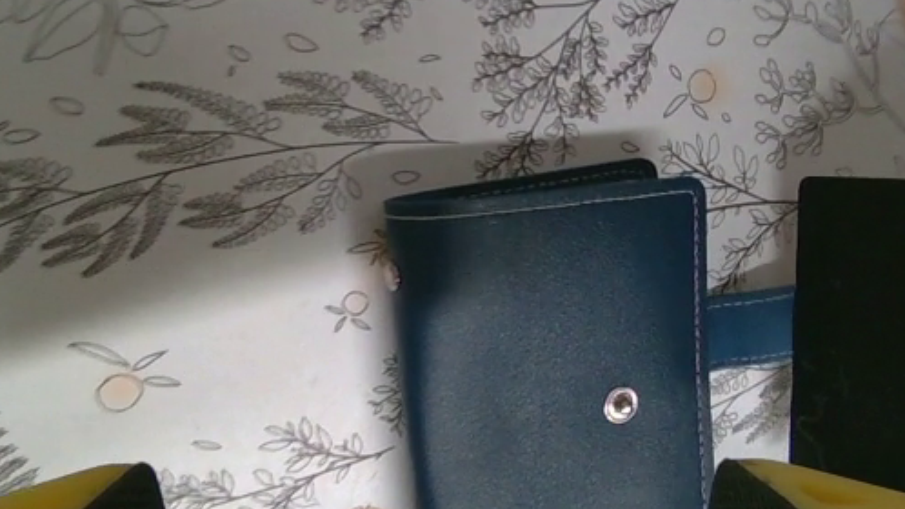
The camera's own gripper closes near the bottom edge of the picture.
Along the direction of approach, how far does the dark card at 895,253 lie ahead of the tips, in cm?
approximately 8.5 centimetres

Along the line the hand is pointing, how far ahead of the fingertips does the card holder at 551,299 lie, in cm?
approximately 6.8 centimetres

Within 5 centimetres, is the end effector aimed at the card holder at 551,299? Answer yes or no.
yes

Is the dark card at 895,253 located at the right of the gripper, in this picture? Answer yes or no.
yes

